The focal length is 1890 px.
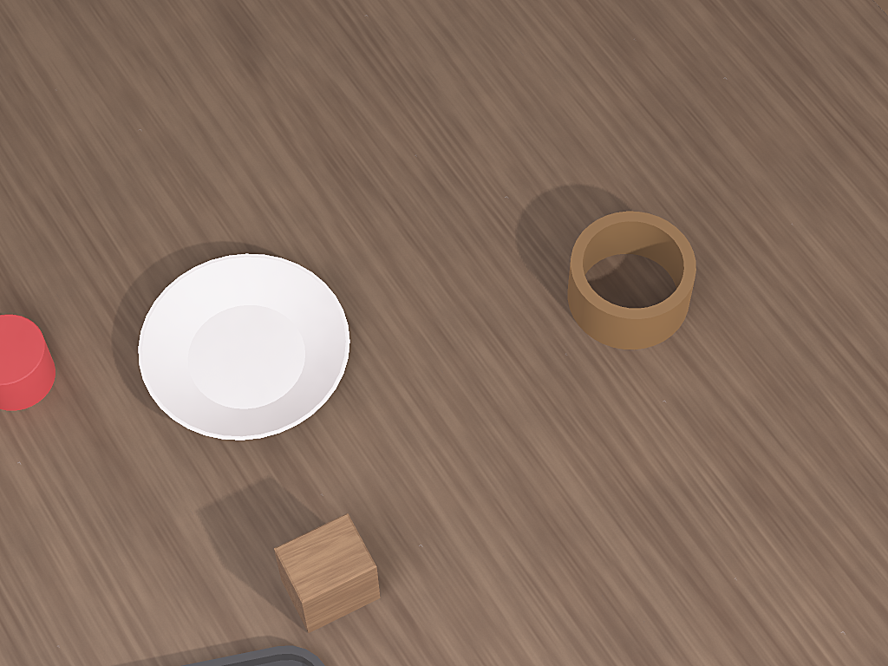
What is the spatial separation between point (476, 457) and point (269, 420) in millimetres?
156

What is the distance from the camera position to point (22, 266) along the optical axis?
1.475 m

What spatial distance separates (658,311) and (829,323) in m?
0.145

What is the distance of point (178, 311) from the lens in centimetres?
143.8

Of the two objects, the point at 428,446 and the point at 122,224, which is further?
the point at 122,224

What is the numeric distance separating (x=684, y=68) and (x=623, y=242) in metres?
0.189

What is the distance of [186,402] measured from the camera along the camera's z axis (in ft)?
4.602

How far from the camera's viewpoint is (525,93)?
1.550 m

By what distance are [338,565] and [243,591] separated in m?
0.095

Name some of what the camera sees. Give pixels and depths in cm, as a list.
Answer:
- block (328, 572): 128.4 cm

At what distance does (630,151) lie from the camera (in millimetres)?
1522

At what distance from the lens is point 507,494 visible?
1.379 m

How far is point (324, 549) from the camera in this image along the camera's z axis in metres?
1.292

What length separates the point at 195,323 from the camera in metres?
1.442

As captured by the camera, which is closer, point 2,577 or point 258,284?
point 2,577

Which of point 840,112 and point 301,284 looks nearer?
point 301,284

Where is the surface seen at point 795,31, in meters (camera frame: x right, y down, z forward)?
(0.294, -0.252, 1.578)

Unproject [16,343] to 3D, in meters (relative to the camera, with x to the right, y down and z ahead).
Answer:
(-0.315, 0.008, 1.392)
